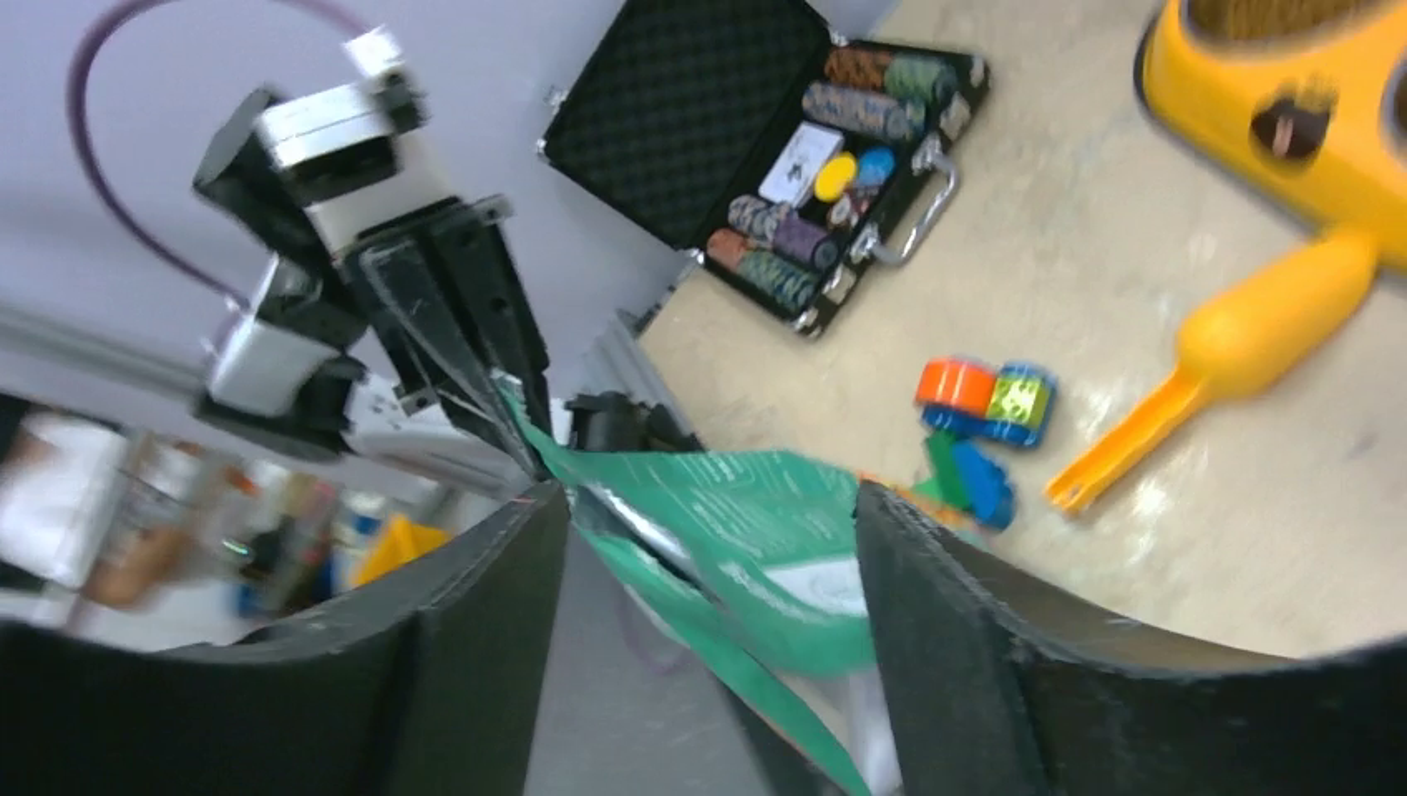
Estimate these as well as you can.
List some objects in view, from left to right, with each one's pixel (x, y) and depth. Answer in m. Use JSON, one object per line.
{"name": "black poker chip case", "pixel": [787, 156], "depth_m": 0.794}
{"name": "poker chip", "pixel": [842, 213], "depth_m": 0.713}
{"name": "colorful toy block", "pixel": [1012, 403], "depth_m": 0.502}
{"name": "yellow plastic toy", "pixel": [1304, 101], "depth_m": 0.432}

